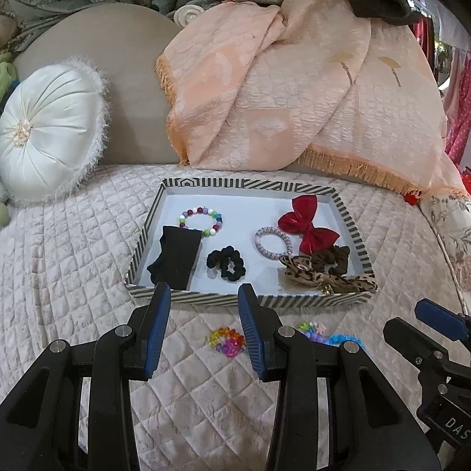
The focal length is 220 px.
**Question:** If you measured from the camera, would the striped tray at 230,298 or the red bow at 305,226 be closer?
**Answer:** The striped tray

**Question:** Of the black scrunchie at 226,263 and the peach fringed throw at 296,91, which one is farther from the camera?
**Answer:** The peach fringed throw

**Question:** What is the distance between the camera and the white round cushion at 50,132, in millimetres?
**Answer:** Roughly 363 millimetres

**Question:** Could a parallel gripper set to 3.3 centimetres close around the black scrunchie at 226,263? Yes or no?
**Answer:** No

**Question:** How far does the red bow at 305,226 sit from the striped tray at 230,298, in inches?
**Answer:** Roughly 6.8 inches

